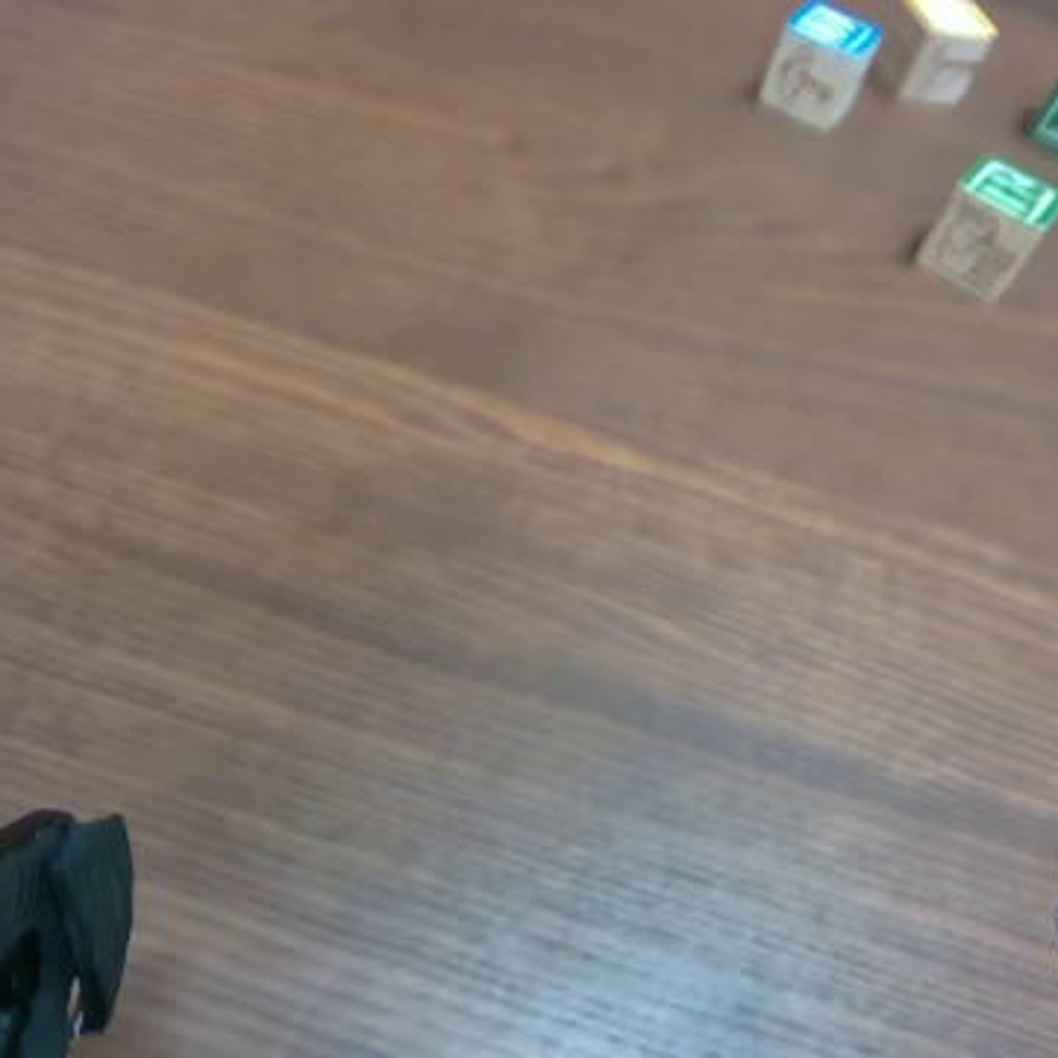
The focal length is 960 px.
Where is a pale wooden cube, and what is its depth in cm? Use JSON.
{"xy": [830, 42], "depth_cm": 34.0}
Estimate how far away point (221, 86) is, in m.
0.305
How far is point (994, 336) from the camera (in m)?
0.302
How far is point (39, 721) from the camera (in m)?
0.173
